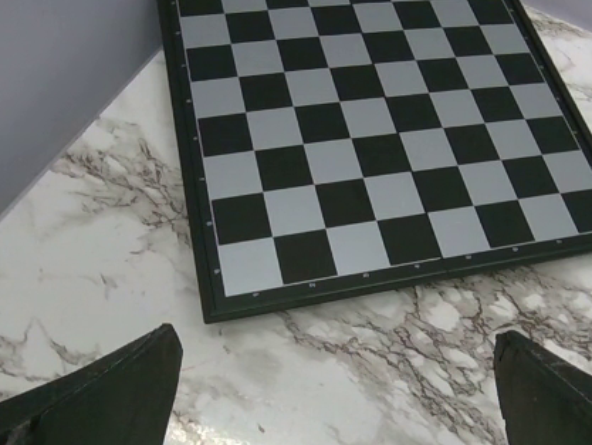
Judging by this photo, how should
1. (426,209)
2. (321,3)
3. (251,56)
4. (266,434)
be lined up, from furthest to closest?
(321,3)
(251,56)
(426,209)
(266,434)

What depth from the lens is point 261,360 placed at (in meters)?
0.346

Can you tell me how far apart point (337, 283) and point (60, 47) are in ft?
0.868

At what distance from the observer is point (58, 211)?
39.7cm

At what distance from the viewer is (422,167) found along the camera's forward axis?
40.3cm

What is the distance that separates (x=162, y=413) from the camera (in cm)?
13.8

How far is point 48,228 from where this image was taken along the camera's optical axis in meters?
0.390

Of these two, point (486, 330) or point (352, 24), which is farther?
point (352, 24)

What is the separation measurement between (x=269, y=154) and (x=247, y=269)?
92 mm

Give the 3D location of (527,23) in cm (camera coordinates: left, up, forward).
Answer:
(-20.7, 17.8, 49.3)

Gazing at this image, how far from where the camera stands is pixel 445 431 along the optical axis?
1.065 ft

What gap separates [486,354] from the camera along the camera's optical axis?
352 millimetres

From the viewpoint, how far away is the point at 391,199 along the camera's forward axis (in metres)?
0.387

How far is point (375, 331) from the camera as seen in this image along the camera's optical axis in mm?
358

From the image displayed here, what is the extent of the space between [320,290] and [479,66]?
0.247m

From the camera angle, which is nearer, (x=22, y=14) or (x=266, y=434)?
(x=266, y=434)

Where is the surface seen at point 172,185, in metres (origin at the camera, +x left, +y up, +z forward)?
(0.087, 0.025, 0.411)

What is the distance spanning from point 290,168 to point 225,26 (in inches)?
5.87

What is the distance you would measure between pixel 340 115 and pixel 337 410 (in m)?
0.215

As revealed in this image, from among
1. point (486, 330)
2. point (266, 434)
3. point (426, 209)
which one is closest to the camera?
point (266, 434)

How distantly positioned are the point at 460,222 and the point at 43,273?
0.911 feet

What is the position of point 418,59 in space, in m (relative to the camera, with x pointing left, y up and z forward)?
(-0.101, 0.134, 0.461)

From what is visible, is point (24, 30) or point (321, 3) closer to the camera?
point (24, 30)
